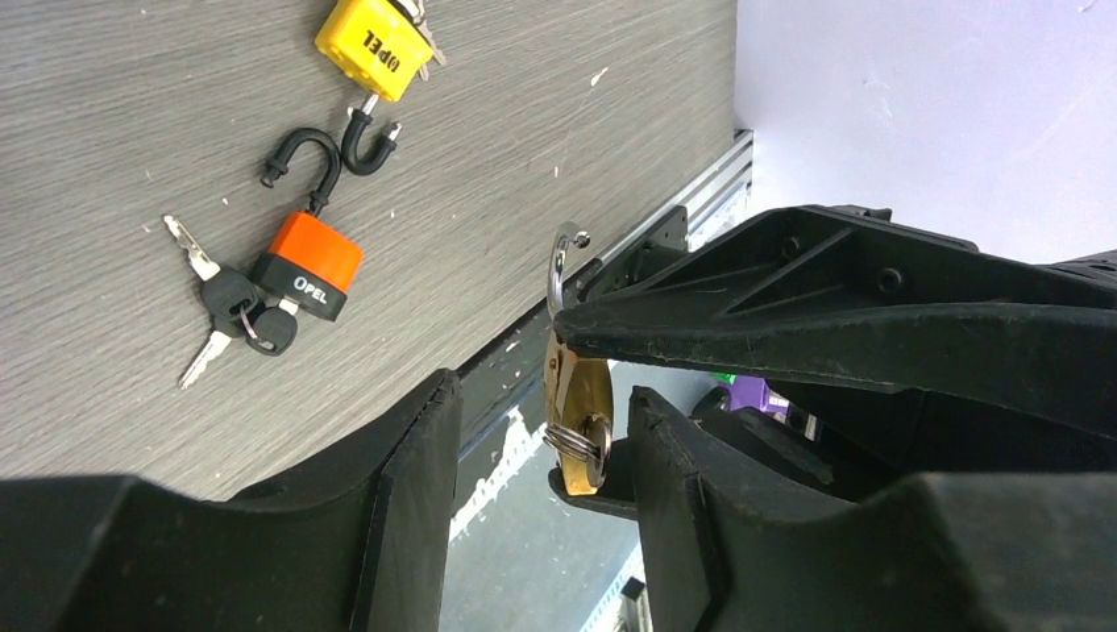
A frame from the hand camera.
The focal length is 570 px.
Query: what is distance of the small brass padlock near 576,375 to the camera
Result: 13.2 centimetres
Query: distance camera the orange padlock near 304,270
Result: 28.1 centimetres
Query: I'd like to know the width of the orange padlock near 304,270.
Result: 4.3 centimetres
